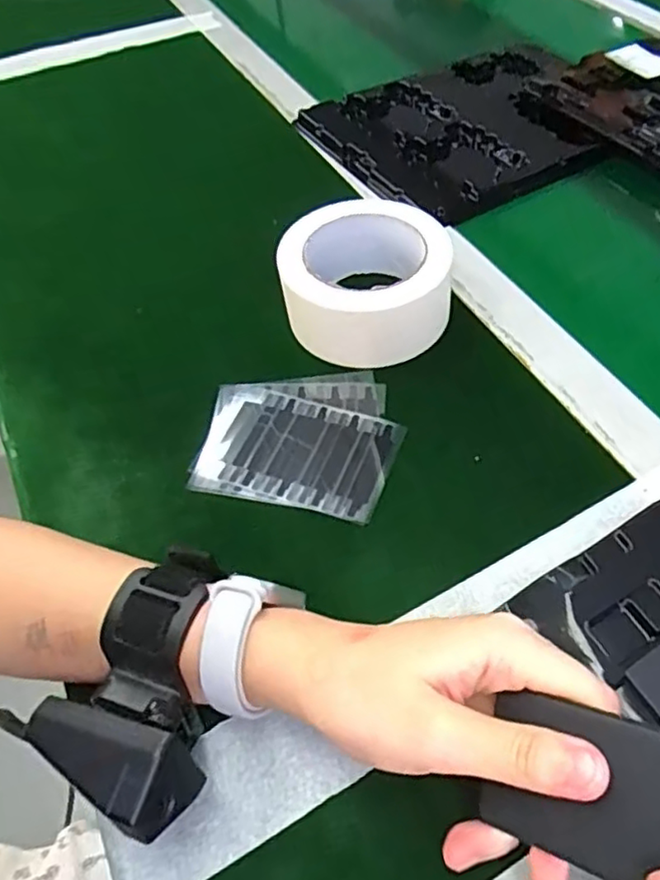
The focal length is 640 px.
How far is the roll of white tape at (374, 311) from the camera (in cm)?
43.6
